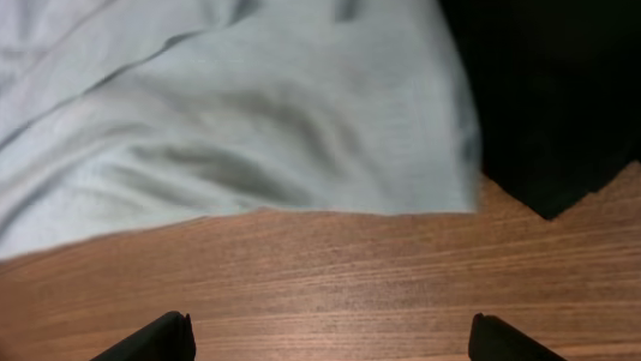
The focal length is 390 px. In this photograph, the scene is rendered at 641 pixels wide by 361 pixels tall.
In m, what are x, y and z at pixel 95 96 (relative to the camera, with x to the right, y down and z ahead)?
(-0.120, -0.045, 0.211)

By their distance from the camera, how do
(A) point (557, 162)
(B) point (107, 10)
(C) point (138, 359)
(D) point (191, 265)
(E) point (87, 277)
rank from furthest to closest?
(E) point (87, 277) > (D) point (191, 265) > (B) point (107, 10) > (A) point (557, 162) > (C) point (138, 359)

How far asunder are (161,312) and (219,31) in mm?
176

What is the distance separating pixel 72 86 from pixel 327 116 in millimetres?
151

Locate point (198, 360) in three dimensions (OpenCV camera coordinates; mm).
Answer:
(-77, 115, 246)

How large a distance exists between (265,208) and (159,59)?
87 millimetres

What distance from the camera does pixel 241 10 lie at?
0.162 meters

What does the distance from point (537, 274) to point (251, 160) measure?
0.129m

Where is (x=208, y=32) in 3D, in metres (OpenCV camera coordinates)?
(-0.049, -0.064, 0.172)

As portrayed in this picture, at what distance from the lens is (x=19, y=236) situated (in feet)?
0.940

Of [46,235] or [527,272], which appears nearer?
[527,272]

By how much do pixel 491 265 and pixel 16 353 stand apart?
41.4 centimetres

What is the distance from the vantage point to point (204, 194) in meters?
0.201

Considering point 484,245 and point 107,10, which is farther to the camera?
point 107,10

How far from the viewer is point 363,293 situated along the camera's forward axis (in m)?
0.180

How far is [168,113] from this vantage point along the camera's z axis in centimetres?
19.5

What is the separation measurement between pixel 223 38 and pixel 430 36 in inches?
3.46

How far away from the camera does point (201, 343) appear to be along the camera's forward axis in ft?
0.787

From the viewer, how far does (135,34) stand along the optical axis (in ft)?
0.616

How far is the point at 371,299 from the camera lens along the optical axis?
0.179 meters

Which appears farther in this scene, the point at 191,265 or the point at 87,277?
the point at 87,277

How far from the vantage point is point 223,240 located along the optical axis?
0.206 meters

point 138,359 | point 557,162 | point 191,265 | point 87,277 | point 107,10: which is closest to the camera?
point 138,359
